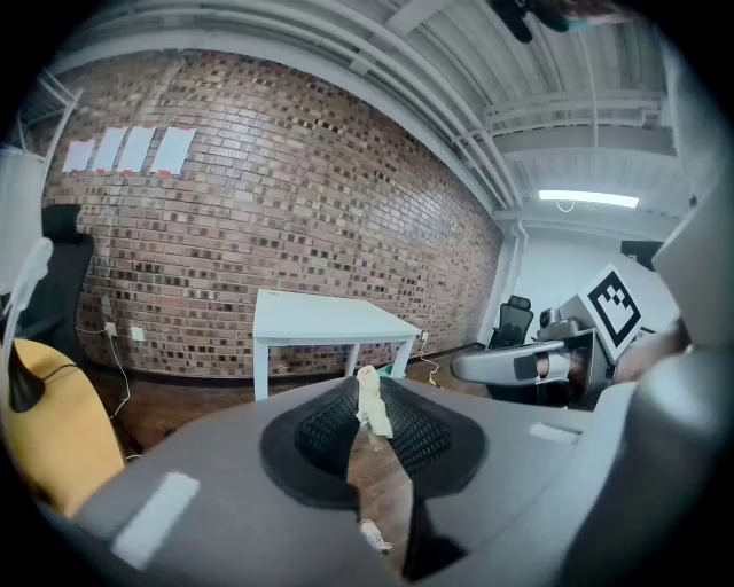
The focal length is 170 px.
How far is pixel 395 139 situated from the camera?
1.224m

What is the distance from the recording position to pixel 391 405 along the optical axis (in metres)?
0.094

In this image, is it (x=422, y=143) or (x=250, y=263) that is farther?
(x=422, y=143)

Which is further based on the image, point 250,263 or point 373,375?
point 250,263

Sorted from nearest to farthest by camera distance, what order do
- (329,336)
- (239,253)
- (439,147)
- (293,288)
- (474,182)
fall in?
(329,336) < (239,253) < (293,288) < (439,147) < (474,182)

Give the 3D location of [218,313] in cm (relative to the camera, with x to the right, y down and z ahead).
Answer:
(-90.9, 12.5, 85.8)

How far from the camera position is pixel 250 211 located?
0.842 metres

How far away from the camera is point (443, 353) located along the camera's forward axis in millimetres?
2396

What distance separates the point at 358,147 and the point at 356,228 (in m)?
0.647

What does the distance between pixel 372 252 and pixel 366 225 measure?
0.220 meters

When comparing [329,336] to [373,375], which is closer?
[373,375]

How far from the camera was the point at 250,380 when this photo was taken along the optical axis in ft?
3.407

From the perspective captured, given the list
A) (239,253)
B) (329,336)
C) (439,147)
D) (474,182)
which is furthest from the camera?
(474,182)

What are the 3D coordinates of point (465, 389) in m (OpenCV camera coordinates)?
(1.083, 1.076, 1.637)

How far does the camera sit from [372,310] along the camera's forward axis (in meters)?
1.115

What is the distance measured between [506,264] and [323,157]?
12.122 ft

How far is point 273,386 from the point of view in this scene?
113.4cm

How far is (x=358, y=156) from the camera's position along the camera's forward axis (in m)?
1.102

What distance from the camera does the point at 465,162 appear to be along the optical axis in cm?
175.9

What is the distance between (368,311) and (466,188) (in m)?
2.181

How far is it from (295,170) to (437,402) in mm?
1278

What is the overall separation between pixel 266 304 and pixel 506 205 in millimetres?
3490

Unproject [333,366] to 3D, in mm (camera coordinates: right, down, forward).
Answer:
(-299, 633, 1410)
